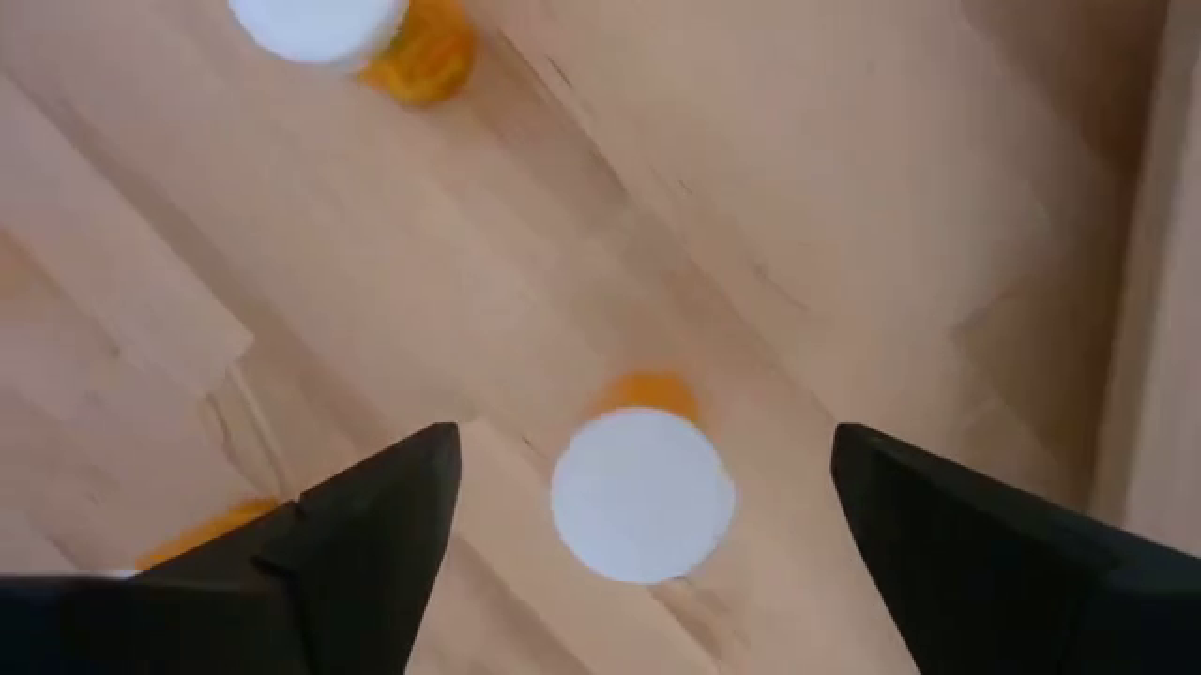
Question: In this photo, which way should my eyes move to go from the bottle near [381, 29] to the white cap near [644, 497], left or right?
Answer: Right

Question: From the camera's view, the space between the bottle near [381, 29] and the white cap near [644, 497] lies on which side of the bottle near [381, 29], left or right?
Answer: Right

